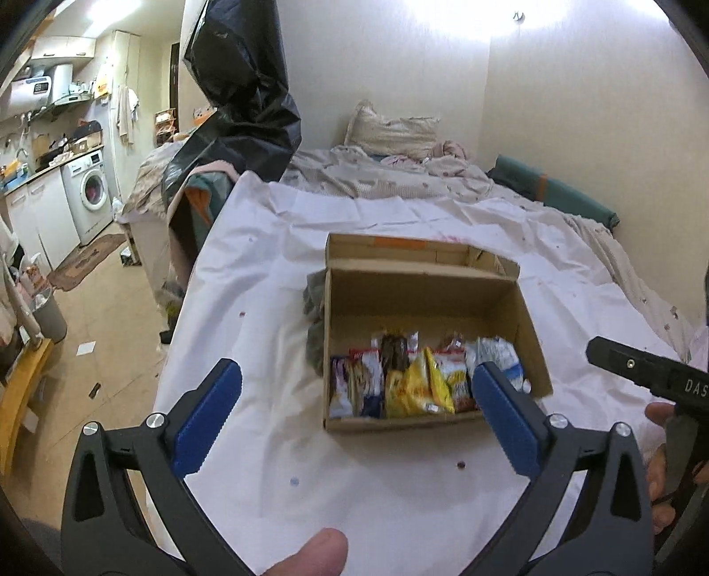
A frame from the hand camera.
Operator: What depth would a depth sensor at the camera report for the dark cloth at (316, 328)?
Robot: approx. 41.5 cm
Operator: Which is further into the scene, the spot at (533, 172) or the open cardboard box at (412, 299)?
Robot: the spot at (533, 172)
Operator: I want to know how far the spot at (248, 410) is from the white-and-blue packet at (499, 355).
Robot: approx. 31.7 cm
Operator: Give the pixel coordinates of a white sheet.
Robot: (266, 310)
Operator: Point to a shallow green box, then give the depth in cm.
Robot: shallow green box not visible
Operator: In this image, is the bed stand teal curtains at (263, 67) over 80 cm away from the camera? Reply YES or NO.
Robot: bed stand teal curtains not found
